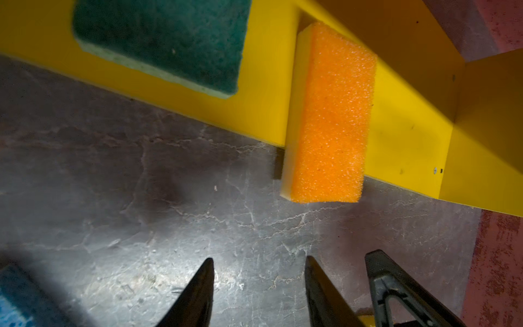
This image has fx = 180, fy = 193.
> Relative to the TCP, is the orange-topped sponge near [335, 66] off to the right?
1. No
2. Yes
2.
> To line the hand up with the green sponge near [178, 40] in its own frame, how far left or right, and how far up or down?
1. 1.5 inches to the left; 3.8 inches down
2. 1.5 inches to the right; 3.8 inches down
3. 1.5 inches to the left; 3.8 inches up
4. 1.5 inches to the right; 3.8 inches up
3.
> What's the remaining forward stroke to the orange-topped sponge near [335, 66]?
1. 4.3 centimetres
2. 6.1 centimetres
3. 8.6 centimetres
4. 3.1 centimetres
3.
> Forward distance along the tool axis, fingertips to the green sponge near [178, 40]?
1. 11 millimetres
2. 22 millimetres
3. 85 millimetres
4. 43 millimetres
4.
